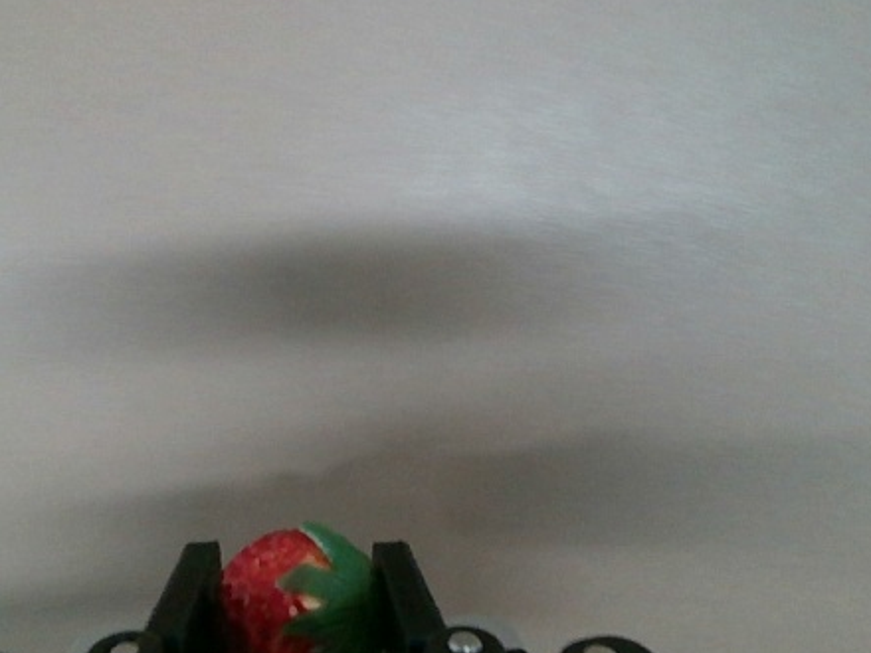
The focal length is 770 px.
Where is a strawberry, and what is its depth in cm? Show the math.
Location: (299, 634)
Edges: (220, 618), (377, 618)
Size in pixels = 377 - 220 = 157 px
True size ~ 2.7 cm
Distance = focal length * true size / size in pixels = 770 * 2.7 / 157 = 13.2 cm
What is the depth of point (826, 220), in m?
0.19
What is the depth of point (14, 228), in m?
0.22
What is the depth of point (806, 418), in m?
0.19
